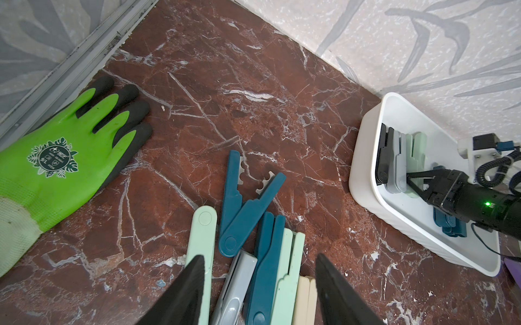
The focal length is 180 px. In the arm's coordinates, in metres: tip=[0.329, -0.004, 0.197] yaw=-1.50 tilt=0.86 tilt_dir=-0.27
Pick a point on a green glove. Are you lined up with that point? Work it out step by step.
Green glove: pixel (57, 166)
Going straight down, the gripper lands at: (215, 243)
Error right in the picture ≈ -0.183 m
Error up in the picture ≈ 0.081 m
Picture right, in the arm's axes = (cos(yaw), sin(yaw)) = (cos(-1.50), sin(-1.50)) = (0.071, -0.997)
Picture up, in the arm's axes = (-sin(yaw), cos(yaw)) = (0.997, 0.071)
Move = error right × picture right + error up × picture up = -0.183 × (0.071, -0.997) + 0.081 × (0.997, 0.071) = (0.068, 0.188) m
Goal = tip + move = (0.329, -0.004) + (0.068, 0.188) = (0.397, 0.184) m
Length of the move = √(0.068² + 0.188²) = 0.200 m
Lined up (within 0.02 m)? 0.200 ≥ 0.02, so no
